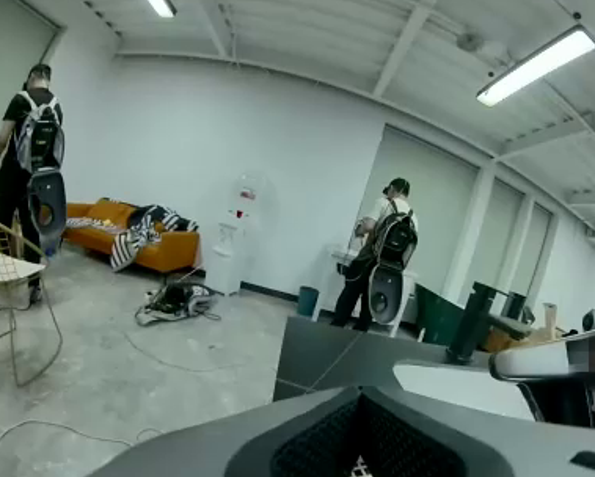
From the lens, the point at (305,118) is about 289 centimeters away.
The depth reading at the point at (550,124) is 162 centimeters.
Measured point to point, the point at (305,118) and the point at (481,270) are 337 centimeters apart.
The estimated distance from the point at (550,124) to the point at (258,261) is 388 centimeters.
